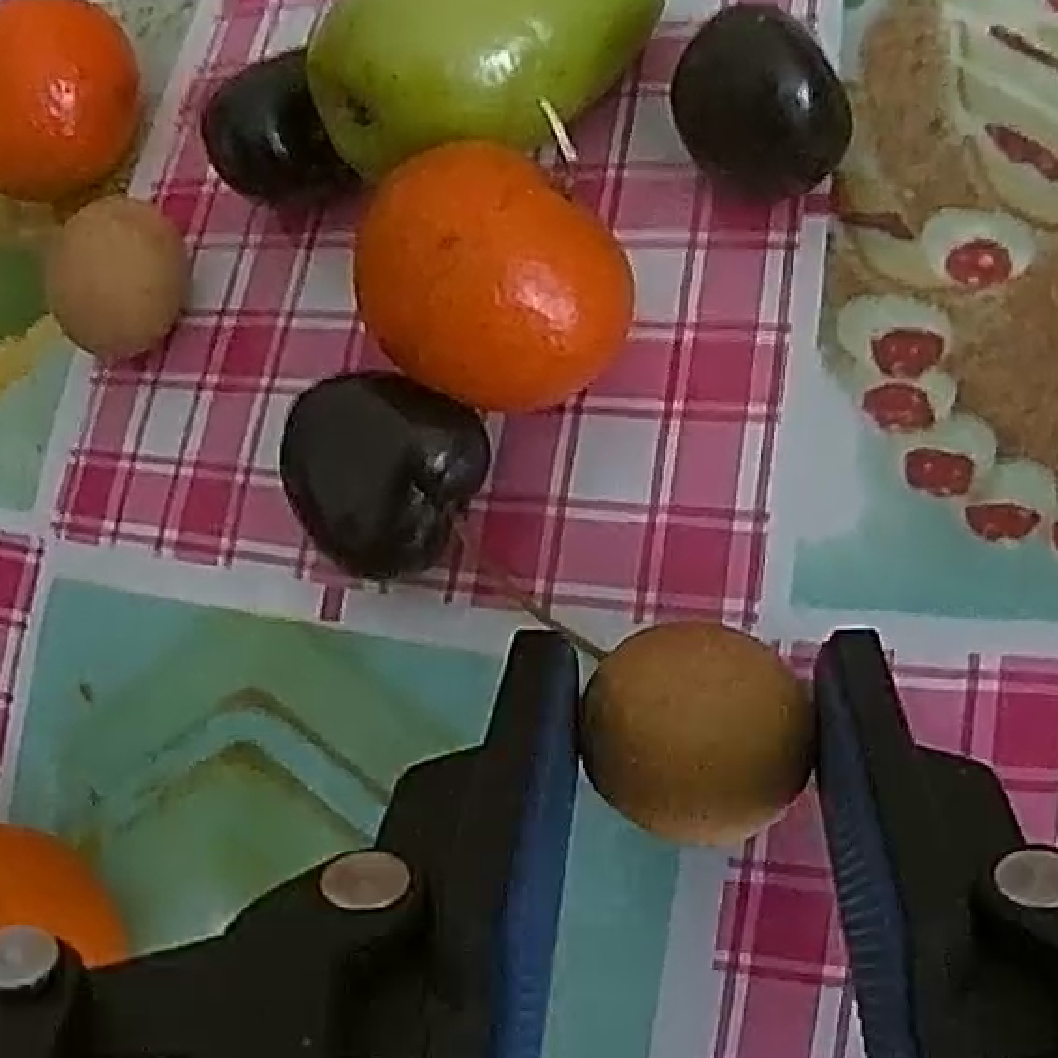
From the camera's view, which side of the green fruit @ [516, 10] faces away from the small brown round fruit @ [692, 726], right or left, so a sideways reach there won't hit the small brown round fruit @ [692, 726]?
Left
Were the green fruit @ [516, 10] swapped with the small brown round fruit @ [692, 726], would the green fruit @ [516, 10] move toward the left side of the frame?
No
